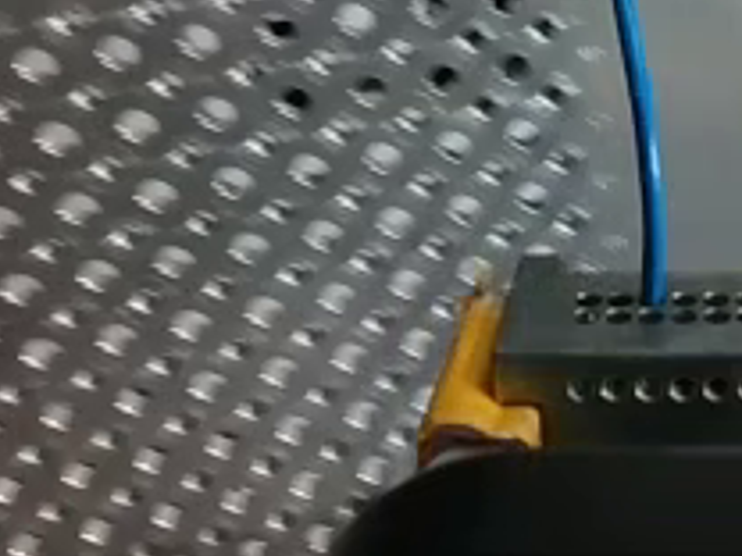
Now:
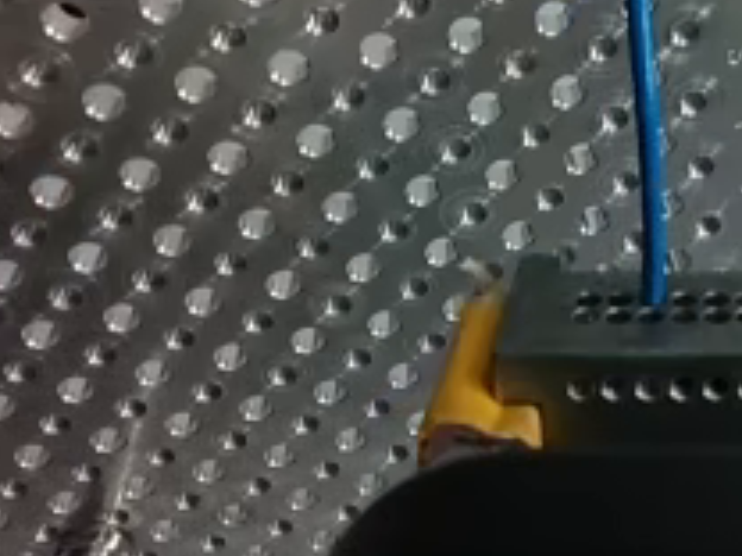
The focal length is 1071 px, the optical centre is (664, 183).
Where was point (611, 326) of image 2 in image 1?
on the gripper
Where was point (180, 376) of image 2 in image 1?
out of view
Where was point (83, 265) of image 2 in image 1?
out of view
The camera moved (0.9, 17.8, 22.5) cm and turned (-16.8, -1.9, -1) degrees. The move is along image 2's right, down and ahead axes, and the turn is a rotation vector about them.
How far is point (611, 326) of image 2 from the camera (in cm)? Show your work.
In image 1: it moves with the camera, so can't triangulate
Estimated depth ≈ 11.8 cm
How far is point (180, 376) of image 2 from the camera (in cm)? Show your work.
In image 1: out of view, so can't triangulate
Estimated depth ≈ 28.5 cm
